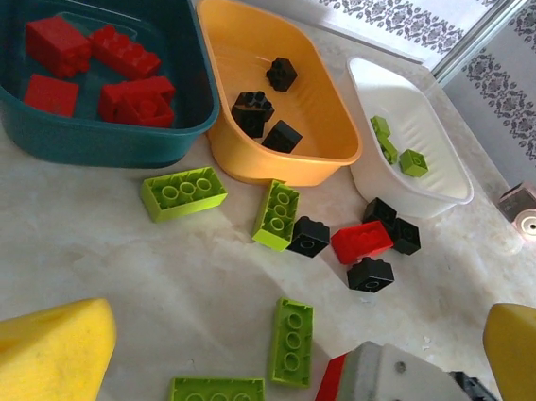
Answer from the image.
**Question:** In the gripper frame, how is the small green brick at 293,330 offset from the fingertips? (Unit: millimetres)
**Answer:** Go 4 millimetres left, 164 millimetres down and 148 millimetres forward.

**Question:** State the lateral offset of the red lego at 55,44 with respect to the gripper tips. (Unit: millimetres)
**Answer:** It's 208 millimetres left.

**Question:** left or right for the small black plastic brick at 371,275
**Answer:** Right, as far as I can tell.

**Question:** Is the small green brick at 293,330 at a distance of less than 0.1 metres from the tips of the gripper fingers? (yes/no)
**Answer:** No

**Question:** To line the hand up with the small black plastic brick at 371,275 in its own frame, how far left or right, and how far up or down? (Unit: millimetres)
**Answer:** You'd move 67 millimetres right and 156 millimetres down.

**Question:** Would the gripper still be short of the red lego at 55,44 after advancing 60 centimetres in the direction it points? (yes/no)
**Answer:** No

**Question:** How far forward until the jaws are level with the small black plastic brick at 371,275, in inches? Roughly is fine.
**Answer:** It's 8 inches.

